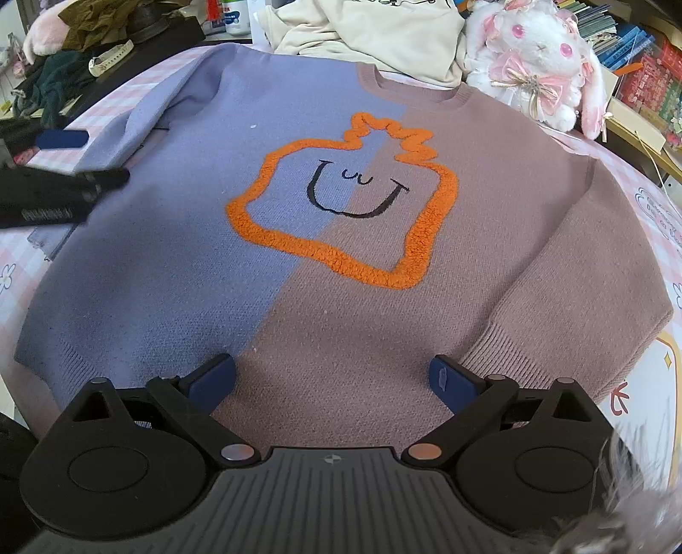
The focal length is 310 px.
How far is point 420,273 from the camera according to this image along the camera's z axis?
0.17m

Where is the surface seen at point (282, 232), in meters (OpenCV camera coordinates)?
(-0.029, -0.031, 0.189)

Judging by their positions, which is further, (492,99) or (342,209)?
(492,99)

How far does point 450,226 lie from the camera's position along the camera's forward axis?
194 mm

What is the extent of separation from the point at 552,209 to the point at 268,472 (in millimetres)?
269

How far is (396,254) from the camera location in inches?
7.14

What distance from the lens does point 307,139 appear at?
0.24m

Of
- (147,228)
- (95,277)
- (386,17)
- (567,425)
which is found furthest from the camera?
(386,17)

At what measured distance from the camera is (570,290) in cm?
16.7

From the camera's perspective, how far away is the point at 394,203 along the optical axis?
0.20 meters

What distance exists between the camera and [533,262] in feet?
0.59

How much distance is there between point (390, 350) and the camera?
0.15 meters

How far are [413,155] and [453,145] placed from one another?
4.7 centimetres

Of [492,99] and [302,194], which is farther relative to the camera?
[492,99]

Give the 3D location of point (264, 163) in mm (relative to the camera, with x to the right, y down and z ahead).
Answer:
(-50, -93, 228)

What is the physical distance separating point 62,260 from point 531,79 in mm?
511

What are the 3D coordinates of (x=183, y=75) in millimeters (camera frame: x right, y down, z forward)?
(-148, -212, 247)

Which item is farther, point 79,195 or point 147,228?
point 147,228

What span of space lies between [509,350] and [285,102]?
11.56 inches

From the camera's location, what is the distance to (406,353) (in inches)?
5.88

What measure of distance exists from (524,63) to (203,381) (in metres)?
0.44

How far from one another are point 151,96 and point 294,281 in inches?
10.50

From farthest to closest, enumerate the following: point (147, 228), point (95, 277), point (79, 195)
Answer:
1. point (147, 228)
2. point (95, 277)
3. point (79, 195)
